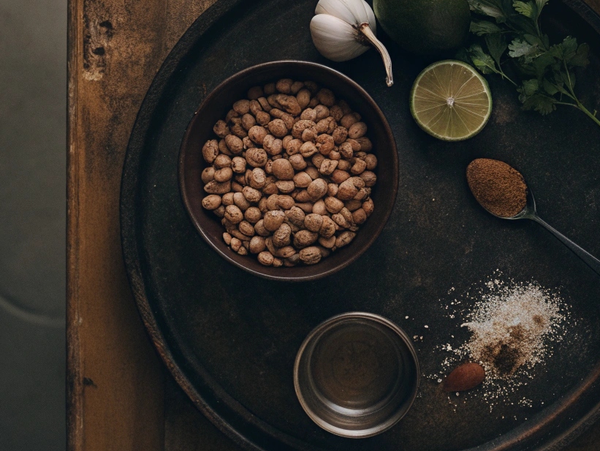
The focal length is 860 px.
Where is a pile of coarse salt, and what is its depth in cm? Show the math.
Location: (506, 334)
Edge pixels: (470, 394), (540, 286)
Size in the image = √((540 - 470)² + (394 - 286)²) = 129 px
Real size ≈ 8.0 cm
Depth = focal length · real size / size in the image = 860 · 8.0 / 129 = 53.3 cm
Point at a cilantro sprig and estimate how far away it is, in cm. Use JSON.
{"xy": [525, 42], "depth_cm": 52.5}
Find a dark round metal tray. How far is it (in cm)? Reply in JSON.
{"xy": [412, 246], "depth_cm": 53.4}
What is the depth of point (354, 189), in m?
0.50
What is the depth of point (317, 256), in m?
0.50
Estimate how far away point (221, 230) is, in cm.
50.9
